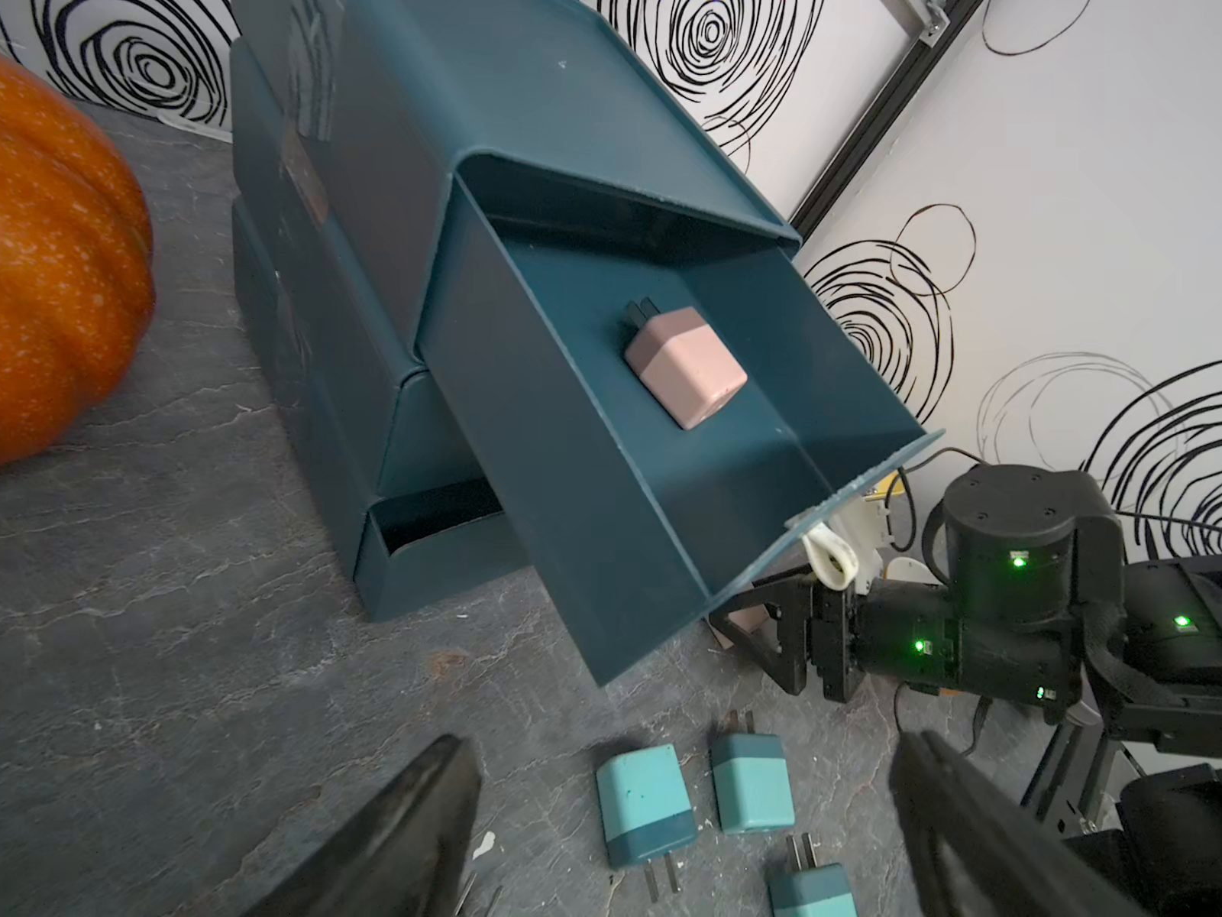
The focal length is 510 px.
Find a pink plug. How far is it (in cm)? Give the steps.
Pixel: (686, 364)
Opposite edges: (634, 304), (721, 408)
Span in pixels = sqrt((721 - 634)**2 + (408 - 304)**2) = 136 px
Actual span ~ 6.6 cm
Distance = focal length * actual span / span in pixels = 510 * 6.6 / 136 = 24.8 cm
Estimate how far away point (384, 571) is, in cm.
22.7
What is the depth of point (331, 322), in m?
0.209
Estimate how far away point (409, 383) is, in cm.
17.8
